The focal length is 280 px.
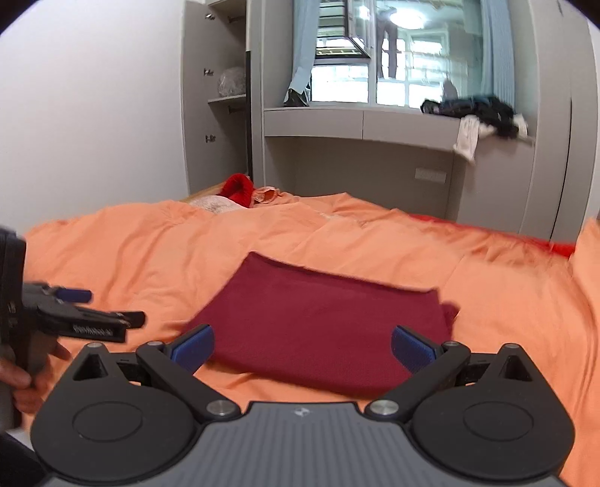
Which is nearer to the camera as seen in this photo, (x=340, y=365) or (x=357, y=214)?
(x=340, y=365)

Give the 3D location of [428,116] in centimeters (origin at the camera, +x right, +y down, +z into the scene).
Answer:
(75.6, -90.5, 143.3)

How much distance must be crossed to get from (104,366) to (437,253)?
2.399ft

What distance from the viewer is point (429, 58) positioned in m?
2.240

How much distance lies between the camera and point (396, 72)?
2.243 meters

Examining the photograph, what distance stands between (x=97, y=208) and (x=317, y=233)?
4.807ft

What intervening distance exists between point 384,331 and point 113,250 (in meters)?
0.664

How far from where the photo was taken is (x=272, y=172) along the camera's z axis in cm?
208.1

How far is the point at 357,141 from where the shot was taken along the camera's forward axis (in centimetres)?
217.6

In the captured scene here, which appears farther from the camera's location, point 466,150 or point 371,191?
point 371,191

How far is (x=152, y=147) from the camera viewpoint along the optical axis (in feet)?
5.220

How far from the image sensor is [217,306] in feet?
1.524

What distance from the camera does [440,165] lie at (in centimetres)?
201.3

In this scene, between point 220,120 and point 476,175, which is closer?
point 476,175

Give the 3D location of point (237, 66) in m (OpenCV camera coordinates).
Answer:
(-0.624, -1.806, 2.039)

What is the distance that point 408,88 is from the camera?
7.638 feet

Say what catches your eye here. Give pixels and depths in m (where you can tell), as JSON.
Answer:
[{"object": "window", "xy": [375, 56]}, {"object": "garment", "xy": [323, 322], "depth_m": 0.425}, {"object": "grey ledge", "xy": [356, 122], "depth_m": 1.621}]

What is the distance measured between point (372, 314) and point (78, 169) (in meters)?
1.694
